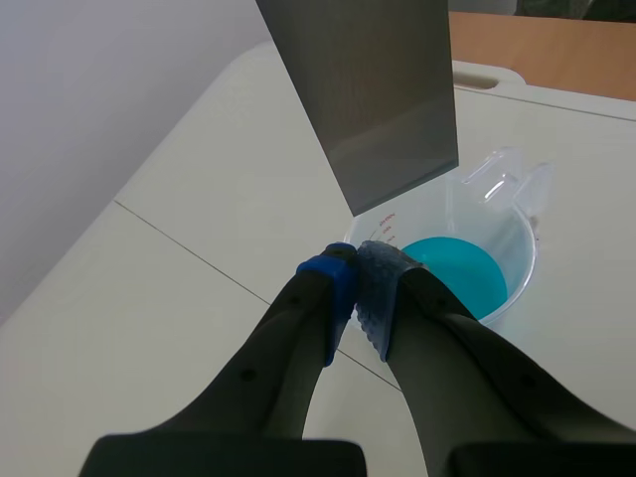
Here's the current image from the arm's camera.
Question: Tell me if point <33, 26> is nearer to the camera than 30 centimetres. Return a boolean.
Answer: False

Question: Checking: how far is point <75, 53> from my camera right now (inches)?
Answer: 18.8 inches

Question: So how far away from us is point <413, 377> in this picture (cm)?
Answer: 9.9 centimetres

